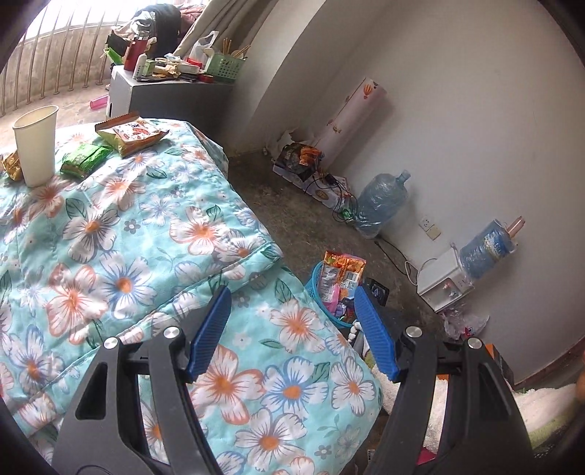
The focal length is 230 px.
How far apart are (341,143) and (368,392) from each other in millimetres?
1395

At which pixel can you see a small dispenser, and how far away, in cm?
[444,279], 122.2 cm

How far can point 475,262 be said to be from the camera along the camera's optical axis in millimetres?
1088

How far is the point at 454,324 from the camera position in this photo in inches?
51.18

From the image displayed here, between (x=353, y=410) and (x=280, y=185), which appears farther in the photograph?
(x=280, y=185)

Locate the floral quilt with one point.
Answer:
(120, 248)

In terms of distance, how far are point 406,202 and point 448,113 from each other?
2.257 ft

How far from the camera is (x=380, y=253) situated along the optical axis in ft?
4.662

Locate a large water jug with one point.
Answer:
[380,203]

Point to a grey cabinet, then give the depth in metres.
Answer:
(164, 96), 0.680 metres

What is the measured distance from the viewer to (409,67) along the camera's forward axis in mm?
1037

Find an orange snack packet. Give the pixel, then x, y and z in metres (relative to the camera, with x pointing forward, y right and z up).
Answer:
[129, 137], at (0.240, -0.239, 0.138)

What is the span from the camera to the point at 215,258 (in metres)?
0.218

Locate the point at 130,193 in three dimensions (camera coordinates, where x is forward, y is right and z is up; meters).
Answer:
(0.204, -0.186, 0.045)

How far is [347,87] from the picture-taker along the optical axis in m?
1.319

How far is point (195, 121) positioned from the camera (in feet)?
3.145

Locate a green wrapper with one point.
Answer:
[85, 160]

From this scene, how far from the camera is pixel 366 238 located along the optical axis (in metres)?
1.437

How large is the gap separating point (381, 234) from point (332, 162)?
64.3cm

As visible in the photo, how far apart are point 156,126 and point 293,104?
3.940 feet

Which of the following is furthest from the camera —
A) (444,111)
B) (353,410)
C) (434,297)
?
(434,297)

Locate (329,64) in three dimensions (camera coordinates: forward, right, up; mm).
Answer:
(1152, 234, 1100)

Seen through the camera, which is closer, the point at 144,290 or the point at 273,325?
the point at 144,290
